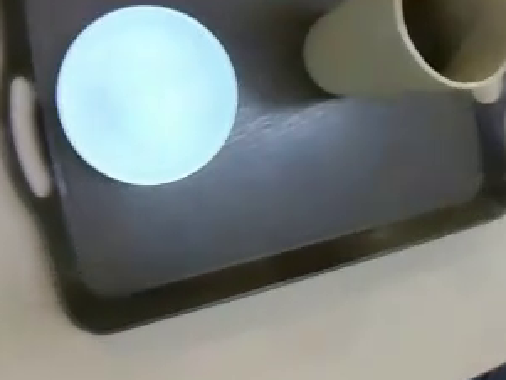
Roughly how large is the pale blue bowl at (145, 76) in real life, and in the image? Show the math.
Actual size ~ 11.3 cm
Opposite edges: (147, 7), (147, 184)
Apparent size = 184 - 7 = 177 px
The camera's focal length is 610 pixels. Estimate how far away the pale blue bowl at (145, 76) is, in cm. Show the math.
Depth = focal length * actual size / apparent size = 610 * 11.3 / 177 = 38.9 cm
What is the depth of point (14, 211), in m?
0.394
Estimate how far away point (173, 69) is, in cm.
40.2
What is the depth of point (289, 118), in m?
0.466
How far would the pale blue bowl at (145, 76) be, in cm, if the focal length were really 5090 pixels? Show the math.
Depth = focal length * actual size / apparent size = 5090 * 11.3 / 177 = 325.0 cm
